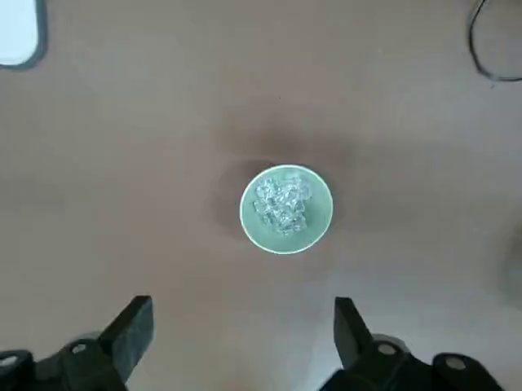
[INFO] the small green bowl width across: 12.3 cm
[INFO] depth to the small green bowl: 43.0 cm
